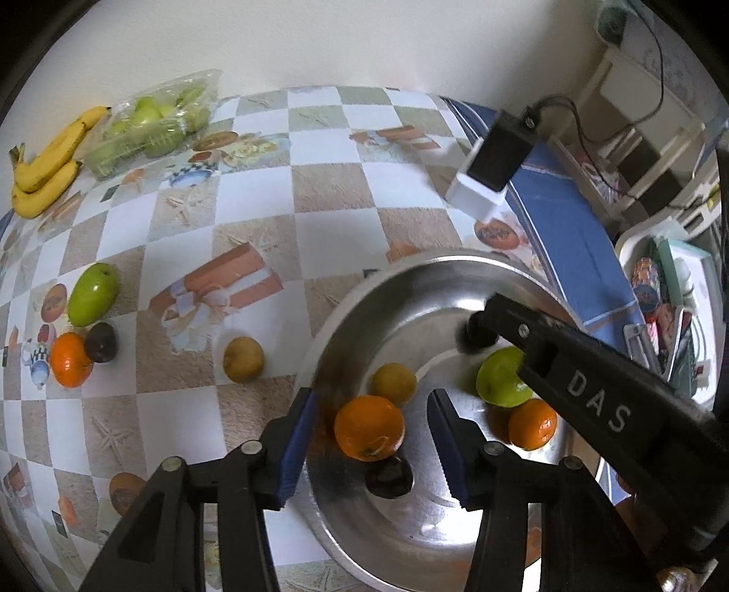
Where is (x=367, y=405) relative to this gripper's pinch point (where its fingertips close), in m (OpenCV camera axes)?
(-0.001, 0.008, 0.006)

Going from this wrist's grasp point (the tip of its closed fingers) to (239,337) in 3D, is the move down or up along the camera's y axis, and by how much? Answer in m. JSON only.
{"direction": "up", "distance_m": 0.025}

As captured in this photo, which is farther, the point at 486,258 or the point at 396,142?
the point at 396,142

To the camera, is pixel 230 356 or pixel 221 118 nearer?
pixel 230 356

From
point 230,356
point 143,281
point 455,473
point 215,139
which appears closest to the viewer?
point 455,473

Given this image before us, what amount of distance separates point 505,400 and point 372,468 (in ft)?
0.291

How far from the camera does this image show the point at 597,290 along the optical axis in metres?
0.242

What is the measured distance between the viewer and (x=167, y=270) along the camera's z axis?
0.553 ft

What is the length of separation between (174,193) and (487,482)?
0.293 m

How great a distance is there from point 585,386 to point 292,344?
0.154 meters

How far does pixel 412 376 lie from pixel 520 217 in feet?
0.712

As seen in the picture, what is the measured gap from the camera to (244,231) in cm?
18.9

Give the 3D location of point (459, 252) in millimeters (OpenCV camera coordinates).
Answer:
(60, -45, 176)

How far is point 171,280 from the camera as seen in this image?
0.547 feet

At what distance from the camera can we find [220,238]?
0.603 ft

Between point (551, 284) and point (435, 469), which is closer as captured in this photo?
point (435, 469)

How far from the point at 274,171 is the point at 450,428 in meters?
0.240

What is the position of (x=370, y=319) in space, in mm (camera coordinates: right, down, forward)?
(0, 0, 164)

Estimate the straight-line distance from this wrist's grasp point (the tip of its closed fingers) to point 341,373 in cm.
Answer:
3.0

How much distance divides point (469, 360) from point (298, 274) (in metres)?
0.132

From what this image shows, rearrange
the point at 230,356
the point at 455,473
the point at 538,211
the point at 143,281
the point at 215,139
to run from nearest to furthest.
1. the point at 455,473
2. the point at 230,356
3. the point at 143,281
4. the point at 215,139
5. the point at 538,211

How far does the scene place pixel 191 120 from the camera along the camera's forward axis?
0.194 m

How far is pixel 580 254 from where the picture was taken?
25.5 cm

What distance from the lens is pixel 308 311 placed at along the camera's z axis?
0.178 m

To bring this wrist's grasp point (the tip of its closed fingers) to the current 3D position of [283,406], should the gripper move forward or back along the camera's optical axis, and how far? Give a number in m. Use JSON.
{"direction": "forward", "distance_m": 0.025}

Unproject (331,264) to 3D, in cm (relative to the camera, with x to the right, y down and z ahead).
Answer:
(-2.6, -3.9, 19.2)

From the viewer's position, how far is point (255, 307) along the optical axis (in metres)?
0.172
